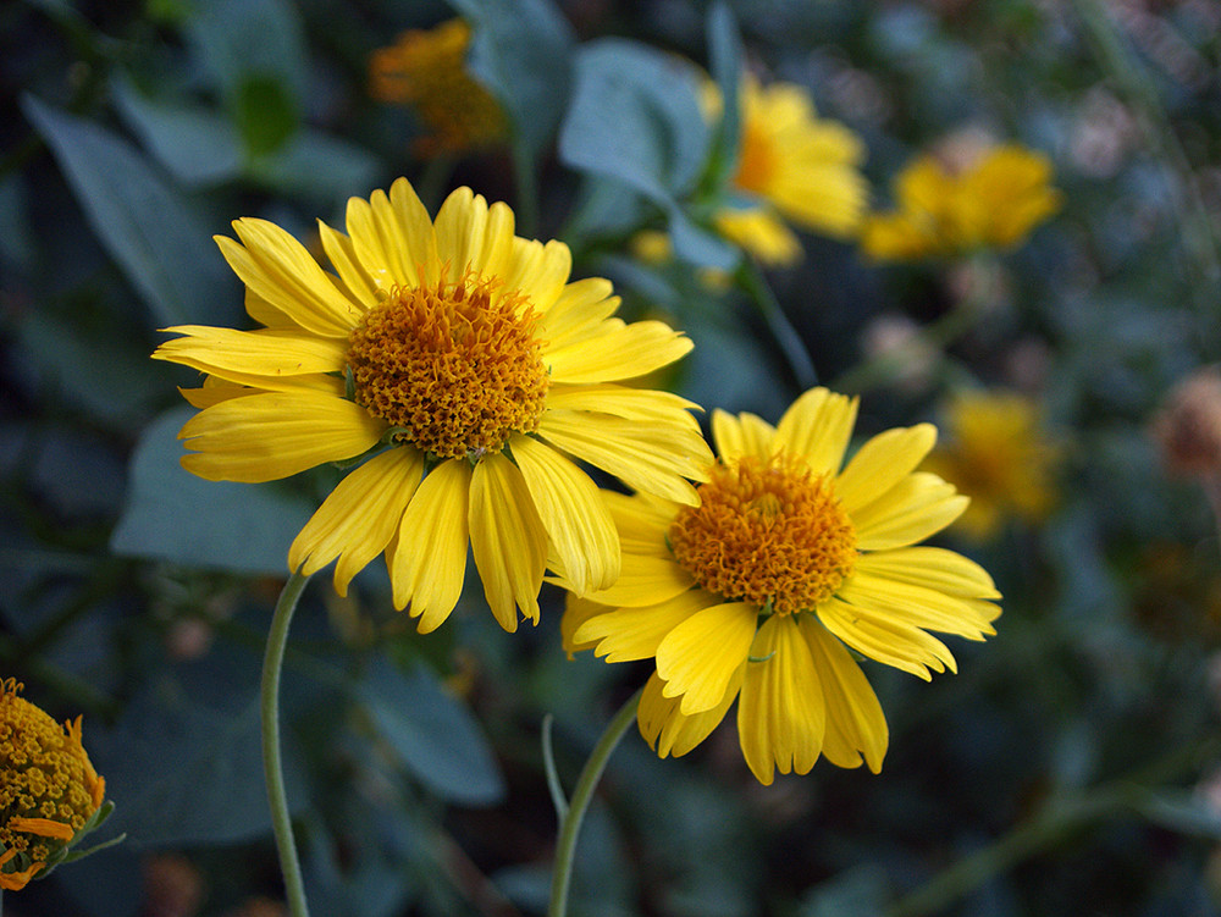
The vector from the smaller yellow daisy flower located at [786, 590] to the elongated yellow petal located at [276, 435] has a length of 5 centimetres.
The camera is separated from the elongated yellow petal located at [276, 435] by 11 centimetres.
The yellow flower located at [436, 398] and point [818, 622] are 4 centimetres apart.
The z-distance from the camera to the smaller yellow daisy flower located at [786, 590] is 13 centimetres.
